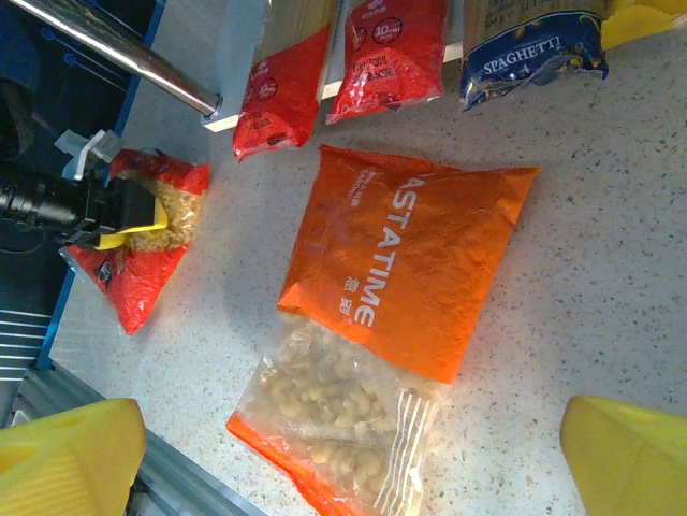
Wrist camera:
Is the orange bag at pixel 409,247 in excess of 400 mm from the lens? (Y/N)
N
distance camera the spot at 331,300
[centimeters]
30.8 cm
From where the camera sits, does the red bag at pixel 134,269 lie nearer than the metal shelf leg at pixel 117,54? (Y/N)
N
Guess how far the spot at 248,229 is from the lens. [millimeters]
459 mm
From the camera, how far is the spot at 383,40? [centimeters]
27.0 cm
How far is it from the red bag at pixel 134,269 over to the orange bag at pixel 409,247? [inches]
13.9 in
